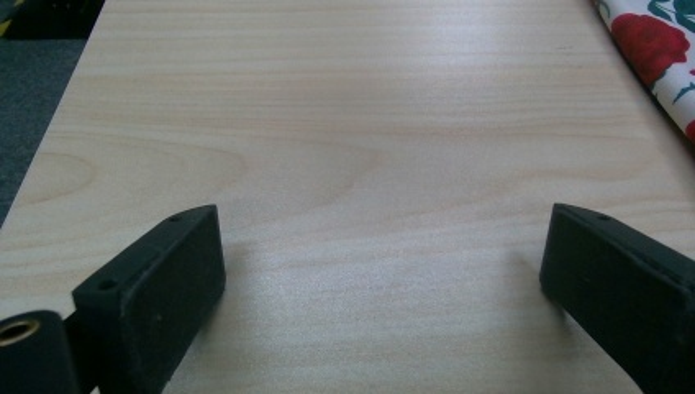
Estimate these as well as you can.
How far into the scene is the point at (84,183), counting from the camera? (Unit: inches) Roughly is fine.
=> 4 inches
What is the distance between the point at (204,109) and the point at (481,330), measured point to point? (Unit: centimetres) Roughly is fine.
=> 11 centimetres
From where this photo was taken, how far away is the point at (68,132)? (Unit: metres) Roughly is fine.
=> 0.12 metres
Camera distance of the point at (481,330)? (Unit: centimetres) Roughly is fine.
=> 9 centimetres
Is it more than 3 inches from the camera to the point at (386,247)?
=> Yes
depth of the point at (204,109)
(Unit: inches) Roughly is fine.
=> 5 inches
